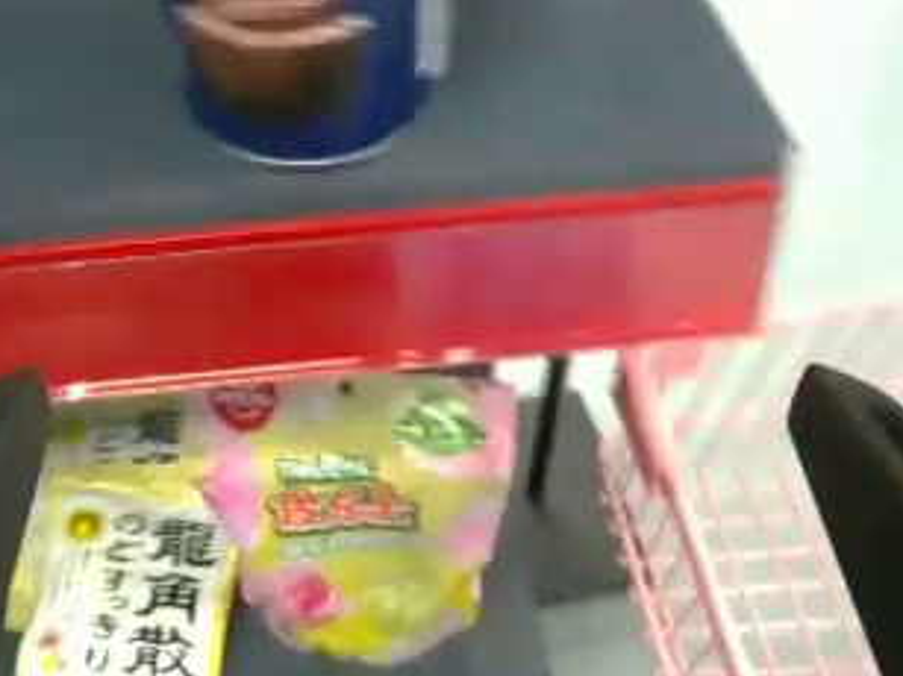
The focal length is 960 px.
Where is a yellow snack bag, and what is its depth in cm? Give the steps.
Location: (354, 489)
Edges: (222, 520), (498, 520)
Span in pixels = 498 − 222 = 276 px
Physical span ≈ 15.2 cm
Depth = focal length × physical span ÷ span in pixels = 960 × 15.2 ÷ 276 = 52.9 cm
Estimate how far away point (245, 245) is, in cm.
23.3
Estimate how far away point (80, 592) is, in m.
0.620
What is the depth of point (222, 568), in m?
0.630
